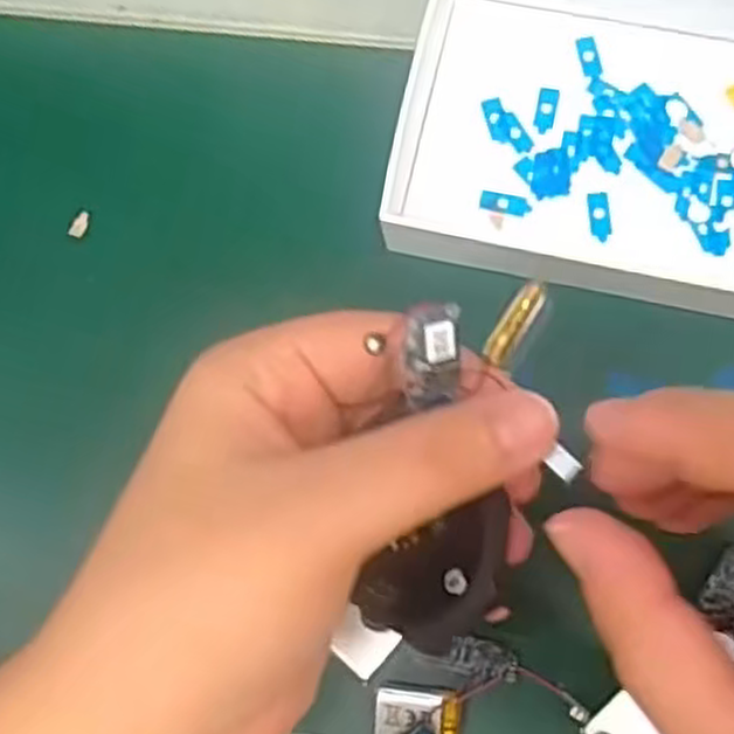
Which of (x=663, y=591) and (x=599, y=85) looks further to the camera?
(x=599, y=85)

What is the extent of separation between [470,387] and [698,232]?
0.418 ft

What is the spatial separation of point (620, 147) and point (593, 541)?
163mm

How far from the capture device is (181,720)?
0.18 m

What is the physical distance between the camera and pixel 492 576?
0.20m

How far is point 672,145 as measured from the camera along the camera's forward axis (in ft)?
0.96

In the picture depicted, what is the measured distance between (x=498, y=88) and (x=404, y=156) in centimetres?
5.0

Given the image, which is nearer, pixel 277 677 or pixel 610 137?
pixel 277 677

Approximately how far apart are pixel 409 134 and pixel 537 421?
0.406 ft

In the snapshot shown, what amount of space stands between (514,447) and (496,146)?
144mm

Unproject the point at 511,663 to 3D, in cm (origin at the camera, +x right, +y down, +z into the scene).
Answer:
(4.0, 8.2, 25.5)

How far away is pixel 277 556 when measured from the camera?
17.9cm

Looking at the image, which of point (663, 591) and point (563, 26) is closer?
point (663, 591)

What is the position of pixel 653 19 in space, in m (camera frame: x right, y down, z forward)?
(0.097, -0.117, 0.304)

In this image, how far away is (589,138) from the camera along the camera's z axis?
29.8 centimetres

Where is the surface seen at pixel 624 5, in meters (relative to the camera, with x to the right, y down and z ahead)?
(0.087, -0.122, 0.305)

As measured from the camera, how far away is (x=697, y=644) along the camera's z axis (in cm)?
16.5

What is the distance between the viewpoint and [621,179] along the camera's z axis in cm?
29.4

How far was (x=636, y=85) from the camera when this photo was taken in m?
0.30

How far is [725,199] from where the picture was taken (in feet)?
0.94

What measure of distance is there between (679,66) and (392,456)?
0.20m
